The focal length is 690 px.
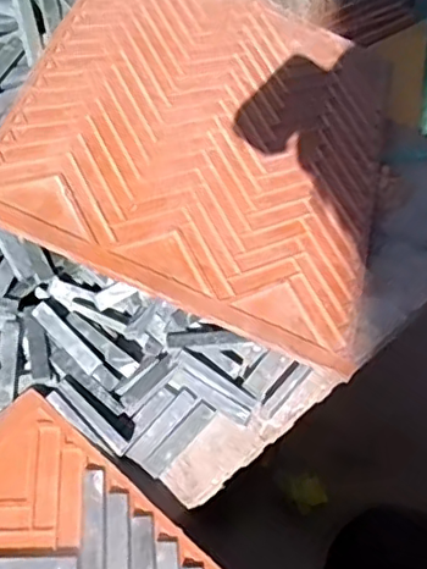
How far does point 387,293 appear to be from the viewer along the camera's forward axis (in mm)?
558

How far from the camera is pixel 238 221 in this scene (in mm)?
527

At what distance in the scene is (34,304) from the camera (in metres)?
0.514

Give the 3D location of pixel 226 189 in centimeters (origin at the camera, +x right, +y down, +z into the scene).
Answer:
(1.0, -7.3, 53.6)

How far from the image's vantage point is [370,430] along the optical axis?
3.245ft

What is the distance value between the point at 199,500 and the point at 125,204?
20.8 cm

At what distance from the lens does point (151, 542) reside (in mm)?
418

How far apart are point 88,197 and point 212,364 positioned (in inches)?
5.84

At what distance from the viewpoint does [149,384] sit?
1.624ft

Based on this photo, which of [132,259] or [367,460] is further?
[367,460]

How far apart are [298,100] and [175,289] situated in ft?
0.767

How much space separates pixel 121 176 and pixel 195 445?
198 millimetres

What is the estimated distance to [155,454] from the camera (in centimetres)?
46.5

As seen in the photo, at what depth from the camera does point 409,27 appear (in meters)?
1.138

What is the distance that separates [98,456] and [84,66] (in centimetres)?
29.0

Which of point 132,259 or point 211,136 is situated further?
point 211,136

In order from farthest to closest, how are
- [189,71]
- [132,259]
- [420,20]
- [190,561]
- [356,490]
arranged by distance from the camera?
[420,20], [356,490], [189,71], [132,259], [190,561]

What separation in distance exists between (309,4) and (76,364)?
811 millimetres

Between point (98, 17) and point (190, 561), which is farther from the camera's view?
point (98, 17)

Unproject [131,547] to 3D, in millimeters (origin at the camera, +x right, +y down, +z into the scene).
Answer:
(-49, 156, 414)

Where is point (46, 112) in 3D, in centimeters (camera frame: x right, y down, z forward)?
(-12.1, -12.4, 49.4)

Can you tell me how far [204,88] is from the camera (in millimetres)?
568

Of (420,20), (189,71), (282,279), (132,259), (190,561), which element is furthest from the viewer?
(420,20)
